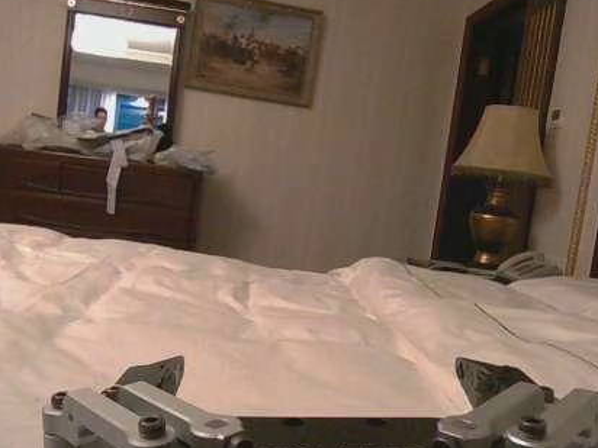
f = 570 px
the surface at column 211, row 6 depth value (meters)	3.6
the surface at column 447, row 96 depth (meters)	3.9
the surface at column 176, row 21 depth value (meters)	3.6
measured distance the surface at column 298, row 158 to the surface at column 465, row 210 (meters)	1.1
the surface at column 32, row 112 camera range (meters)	3.6
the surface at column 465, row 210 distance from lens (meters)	3.7
